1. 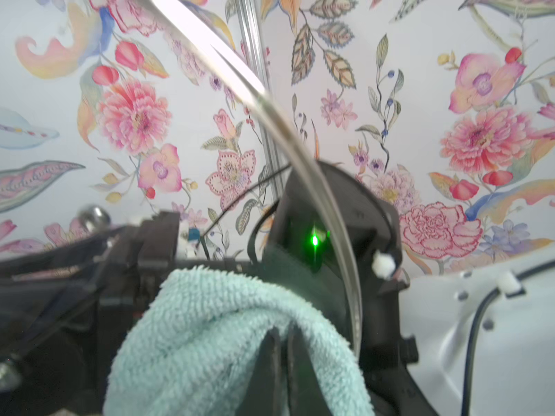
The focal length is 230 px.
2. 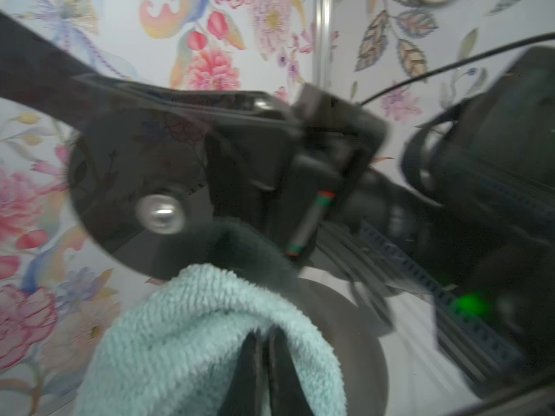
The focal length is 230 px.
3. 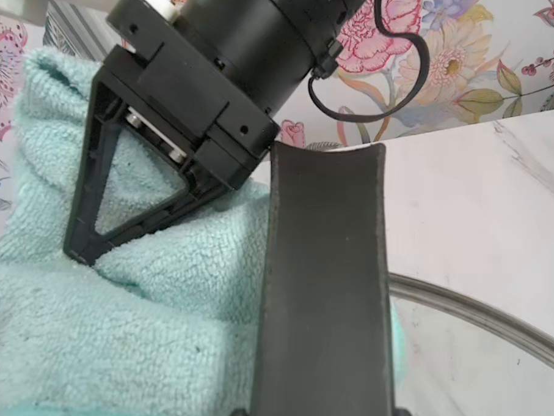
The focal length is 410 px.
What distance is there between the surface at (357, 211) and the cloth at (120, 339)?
10.2 cm
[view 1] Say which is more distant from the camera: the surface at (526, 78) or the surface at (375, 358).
The surface at (526, 78)
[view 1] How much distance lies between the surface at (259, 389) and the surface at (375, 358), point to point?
10.1 cm
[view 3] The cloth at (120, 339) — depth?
15.7 cm
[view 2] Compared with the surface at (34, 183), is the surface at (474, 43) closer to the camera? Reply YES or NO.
NO
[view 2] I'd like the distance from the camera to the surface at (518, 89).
9.7 cm
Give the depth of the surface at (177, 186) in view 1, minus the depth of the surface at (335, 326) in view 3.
43.4 cm
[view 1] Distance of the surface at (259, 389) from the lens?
6.4 cm
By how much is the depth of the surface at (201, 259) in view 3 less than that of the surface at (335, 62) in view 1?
33.3 cm
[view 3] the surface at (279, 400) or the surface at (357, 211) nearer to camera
The surface at (279, 400)
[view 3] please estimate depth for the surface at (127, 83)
15.9 cm
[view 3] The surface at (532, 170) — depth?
47.9 cm
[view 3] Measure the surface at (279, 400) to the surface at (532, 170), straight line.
51.4 cm
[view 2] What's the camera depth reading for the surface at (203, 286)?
8.2 cm
